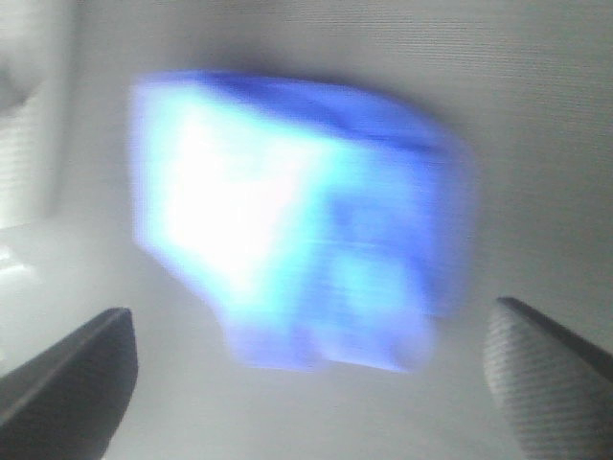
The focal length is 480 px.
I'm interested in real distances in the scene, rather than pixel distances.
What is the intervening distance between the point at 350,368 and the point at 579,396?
19.0 centimetres

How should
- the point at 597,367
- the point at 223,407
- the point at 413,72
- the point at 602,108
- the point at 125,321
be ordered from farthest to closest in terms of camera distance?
the point at 223,407, the point at 413,72, the point at 602,108, the point at 125,321, the point at 597,367

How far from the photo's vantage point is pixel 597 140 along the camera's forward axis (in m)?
0.177

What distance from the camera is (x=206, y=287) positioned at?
0.334 meters

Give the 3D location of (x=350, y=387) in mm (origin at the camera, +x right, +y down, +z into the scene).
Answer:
(24, 97, 268)

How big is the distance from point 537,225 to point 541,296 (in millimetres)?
29

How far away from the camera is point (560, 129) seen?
183 mm

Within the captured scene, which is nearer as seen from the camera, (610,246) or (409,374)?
(610,246)

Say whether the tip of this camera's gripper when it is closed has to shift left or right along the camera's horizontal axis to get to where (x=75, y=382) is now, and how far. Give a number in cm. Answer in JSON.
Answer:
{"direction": "left", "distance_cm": 4.4}

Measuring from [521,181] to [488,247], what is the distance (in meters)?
0.031

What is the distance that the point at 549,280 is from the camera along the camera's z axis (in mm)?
194

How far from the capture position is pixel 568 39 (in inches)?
6.98

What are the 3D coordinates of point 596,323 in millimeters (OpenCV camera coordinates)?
(111, 42, 186)

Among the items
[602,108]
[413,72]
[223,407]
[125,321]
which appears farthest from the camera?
[223,407]

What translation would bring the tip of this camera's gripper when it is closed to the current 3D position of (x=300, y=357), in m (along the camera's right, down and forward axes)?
(-0.004, 0.055, 0.167)

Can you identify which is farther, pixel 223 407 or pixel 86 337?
pixel 223 407

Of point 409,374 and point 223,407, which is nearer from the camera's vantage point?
point 409,374

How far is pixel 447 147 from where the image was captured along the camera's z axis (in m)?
0.211

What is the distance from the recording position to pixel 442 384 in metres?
0.231

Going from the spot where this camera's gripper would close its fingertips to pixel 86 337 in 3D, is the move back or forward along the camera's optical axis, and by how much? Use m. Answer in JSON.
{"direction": "back", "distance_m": 0.021}

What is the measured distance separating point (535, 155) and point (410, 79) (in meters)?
0.064

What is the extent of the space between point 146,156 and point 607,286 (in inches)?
11.67

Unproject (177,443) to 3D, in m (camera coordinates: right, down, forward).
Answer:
(-0.104, 0.185, 0.390)

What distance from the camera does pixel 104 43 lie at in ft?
1.195

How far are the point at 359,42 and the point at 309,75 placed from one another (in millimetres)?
33

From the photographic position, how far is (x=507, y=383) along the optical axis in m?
0.110

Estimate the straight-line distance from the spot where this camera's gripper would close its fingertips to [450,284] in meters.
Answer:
0.119
